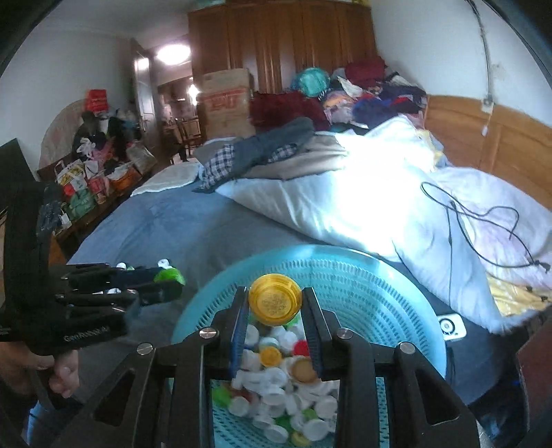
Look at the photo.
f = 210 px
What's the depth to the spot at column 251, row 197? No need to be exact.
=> approx. 30in
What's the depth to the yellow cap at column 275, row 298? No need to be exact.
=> approx. 4in
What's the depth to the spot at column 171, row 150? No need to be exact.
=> approx. 111in
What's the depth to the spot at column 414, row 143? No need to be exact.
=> approx. 33in
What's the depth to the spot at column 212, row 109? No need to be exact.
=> approx. 61in
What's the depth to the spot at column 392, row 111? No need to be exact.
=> approx. 44in
